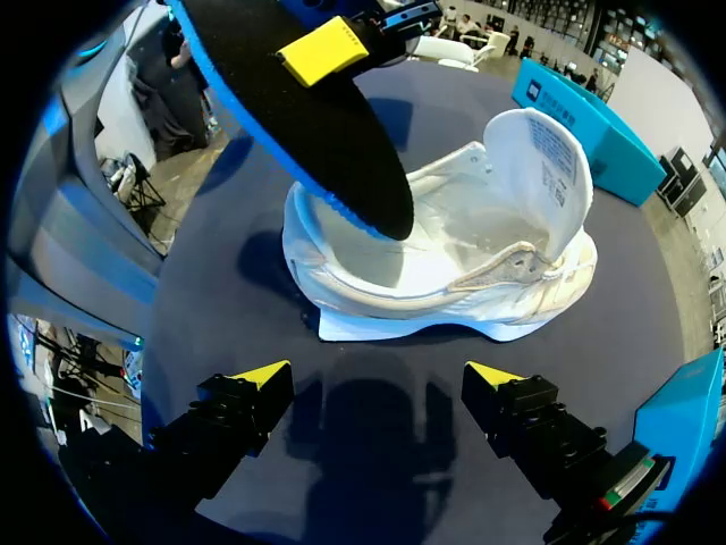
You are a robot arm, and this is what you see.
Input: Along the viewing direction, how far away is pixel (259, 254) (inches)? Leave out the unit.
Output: 8.8
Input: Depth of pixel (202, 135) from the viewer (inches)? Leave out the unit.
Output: 60.6
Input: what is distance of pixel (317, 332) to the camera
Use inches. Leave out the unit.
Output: 7.6
